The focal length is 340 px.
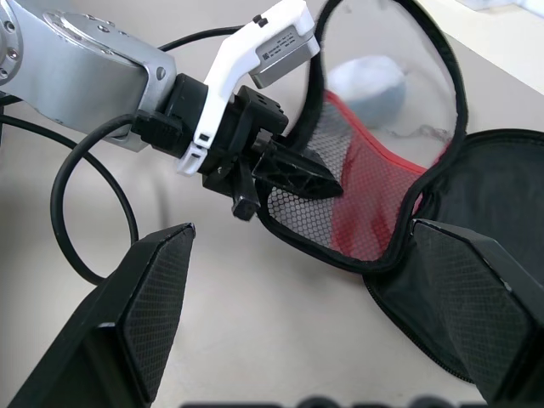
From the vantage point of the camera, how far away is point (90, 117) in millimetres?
167

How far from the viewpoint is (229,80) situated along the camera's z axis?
179 millimetres

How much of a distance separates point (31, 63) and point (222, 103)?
0.295 ft

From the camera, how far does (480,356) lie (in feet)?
0.232

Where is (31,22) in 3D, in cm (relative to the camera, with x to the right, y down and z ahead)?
(-10.3, -7.9, 14.5)

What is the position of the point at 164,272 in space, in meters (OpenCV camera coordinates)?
(-0.024, 0.016, 0.078)

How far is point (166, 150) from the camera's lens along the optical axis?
0.179 metres

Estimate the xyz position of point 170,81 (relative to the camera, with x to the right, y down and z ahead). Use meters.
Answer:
(-0.050, -0.064, 0.174)

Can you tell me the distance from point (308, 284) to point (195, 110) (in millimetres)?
141

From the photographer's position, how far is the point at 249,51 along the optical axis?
176 mm

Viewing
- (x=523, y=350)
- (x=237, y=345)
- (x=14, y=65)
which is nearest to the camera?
(x=523, y=350)

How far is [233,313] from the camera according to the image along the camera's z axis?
22.6cm

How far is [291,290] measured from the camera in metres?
0.237

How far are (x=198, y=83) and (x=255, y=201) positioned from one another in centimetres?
6.9

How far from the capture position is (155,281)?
7.3 centimetres

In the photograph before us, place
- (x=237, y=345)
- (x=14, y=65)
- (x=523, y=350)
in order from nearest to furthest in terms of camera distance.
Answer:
1. (x=523, y=350)
2. (x=14, y=65)
3. (x=237, y=345)

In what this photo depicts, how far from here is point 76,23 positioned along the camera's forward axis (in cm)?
15.7

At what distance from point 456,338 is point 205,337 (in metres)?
0.170

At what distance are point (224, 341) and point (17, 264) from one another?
157mm

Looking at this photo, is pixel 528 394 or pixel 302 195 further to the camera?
pixel 302 195

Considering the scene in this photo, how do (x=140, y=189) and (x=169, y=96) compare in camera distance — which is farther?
(x=140, y=189)

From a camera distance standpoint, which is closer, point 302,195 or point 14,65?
point 14,65

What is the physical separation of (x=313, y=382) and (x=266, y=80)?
18.5 cm
